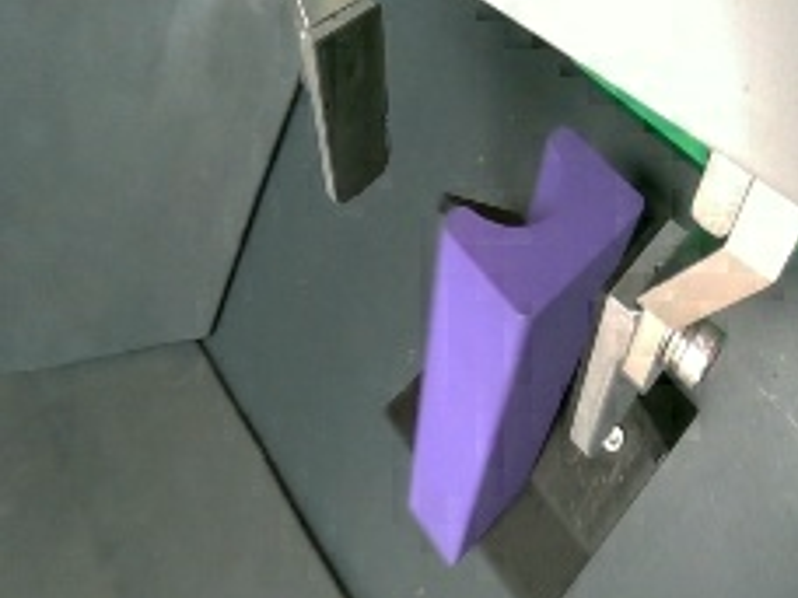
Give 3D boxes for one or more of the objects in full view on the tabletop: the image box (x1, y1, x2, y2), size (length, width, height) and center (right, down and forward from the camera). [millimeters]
1. purple plastic block: [410, 129, 644, 563], [147, 36, 140], [47, 35, 221] mm

